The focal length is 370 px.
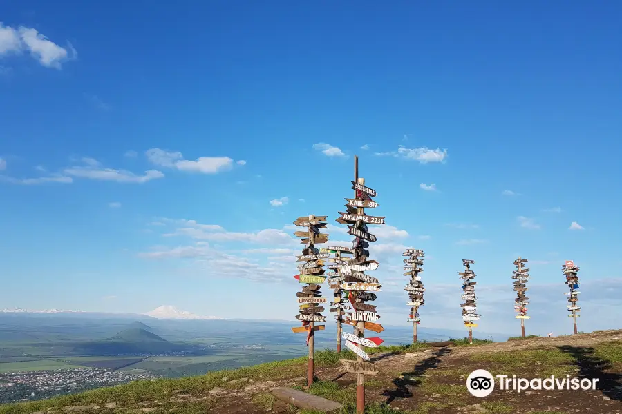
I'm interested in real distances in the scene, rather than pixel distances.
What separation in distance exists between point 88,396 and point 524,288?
134 ft

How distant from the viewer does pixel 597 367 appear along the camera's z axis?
19.7m

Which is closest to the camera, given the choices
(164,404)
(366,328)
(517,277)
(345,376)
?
(366,328)

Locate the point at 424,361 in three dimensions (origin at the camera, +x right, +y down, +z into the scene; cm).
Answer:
(786, 1068, 2553)

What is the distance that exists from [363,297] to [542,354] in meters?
17.3

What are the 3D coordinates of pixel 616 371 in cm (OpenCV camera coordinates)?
(1538, 831, 1862)

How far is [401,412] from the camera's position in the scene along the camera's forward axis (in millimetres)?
13477

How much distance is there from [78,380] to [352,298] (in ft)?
237

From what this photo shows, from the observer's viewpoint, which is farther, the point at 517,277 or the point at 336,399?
the point at 517,277

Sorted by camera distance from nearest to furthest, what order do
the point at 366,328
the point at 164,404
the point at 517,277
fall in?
the point at 366,328
the point at 164,404
the point at 517,277

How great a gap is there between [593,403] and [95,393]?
23.9m

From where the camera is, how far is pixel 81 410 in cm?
1742

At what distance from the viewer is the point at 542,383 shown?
1741 cm

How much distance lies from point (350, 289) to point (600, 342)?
25.3 metres

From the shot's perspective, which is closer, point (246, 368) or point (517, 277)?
point (246, 368)

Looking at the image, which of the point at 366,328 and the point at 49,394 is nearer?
the point at 366,328

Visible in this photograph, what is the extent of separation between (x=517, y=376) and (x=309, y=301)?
11.2 m

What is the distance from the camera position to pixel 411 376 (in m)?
20.8

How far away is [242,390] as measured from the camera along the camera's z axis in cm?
2019

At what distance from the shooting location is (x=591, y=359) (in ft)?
70.9

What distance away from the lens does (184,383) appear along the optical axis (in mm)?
22719

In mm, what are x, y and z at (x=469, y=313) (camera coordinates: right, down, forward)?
(14719, 9909, 34281)

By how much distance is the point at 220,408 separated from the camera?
55.3 feet
